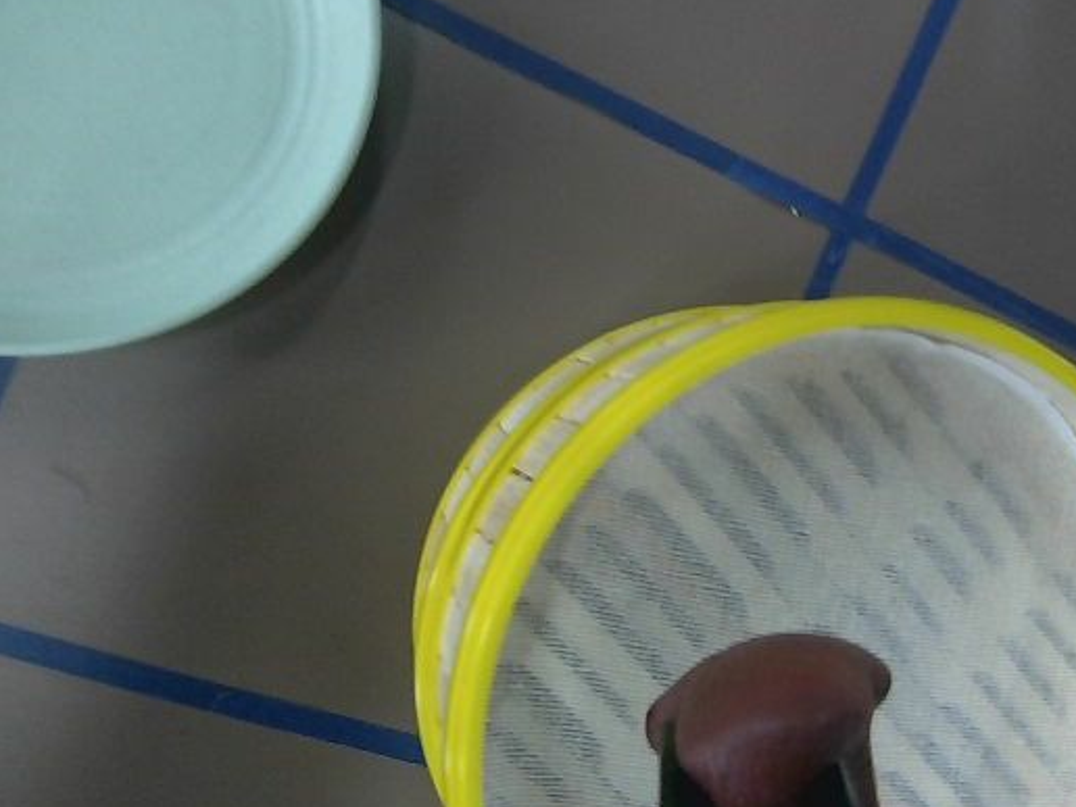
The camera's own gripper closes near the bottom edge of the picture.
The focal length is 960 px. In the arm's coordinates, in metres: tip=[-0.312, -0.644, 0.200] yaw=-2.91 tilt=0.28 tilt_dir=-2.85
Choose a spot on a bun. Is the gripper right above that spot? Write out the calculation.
Bun: pixel (768, 722)
Spot straight below the gripper: (609, 616)
Error right in the picture ≈ -0.004 m
Error up in the picture ≈ 0.018 m (as if seen from straight overhead; perspective puts the point's pixel below the landing spot)
Picture right, in the arm's axes = (cos(yaw), sin(yaw)) = (cos(-2.91), sin(-2.91)) = (-0.973, -0.230)
Picture up, in the arm's axes = (-sin(yaw), cos(yaw)) = (0.230, -0.973)
Move = error right · picture right + error up · picture up = -0.004 · (-0.973, -0.230) + 0.018 · (0.230, -0.973) = (0.008, -0.017) m
Target = tip + move = (-0.312, -0.644) + (0.008, -0.017) = (-0.304, -0.661) m
Length of the move = √(0.008² + (-0.017)²) = 0.019 m
Lined up (within 0.02 m)? 0.019 < 0.02, so yes
